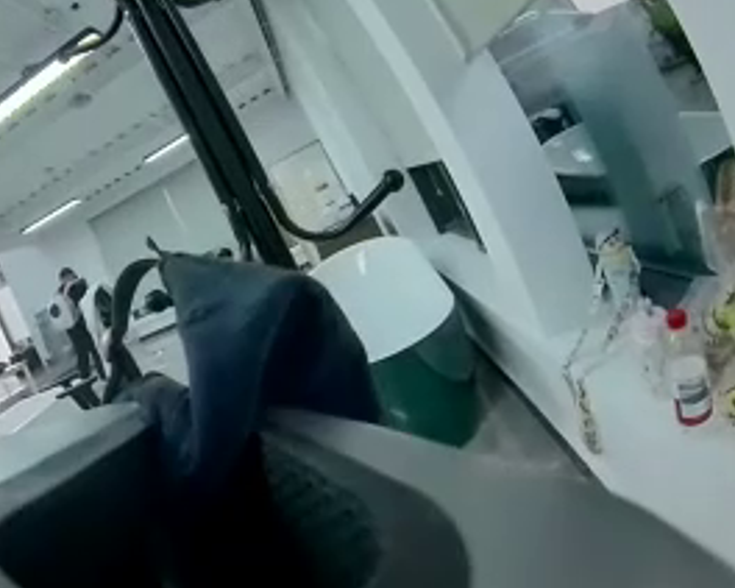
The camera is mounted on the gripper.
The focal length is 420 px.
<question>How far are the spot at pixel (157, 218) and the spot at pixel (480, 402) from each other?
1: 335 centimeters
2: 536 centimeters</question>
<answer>1</answer>
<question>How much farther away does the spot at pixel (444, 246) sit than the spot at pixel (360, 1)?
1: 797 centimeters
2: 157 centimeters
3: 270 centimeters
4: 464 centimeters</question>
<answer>2</answer>
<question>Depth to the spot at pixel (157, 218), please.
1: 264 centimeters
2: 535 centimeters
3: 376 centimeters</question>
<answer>3</answer>
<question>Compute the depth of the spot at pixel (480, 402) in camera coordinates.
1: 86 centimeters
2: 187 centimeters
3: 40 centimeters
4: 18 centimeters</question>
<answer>2</answer>
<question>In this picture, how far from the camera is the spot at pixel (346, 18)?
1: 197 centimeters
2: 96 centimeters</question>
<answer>1</answer>
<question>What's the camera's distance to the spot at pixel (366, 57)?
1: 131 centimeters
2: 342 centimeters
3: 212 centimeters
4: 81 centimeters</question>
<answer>3</answer>
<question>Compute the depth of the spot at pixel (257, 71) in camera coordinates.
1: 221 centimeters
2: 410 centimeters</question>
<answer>2</answer>
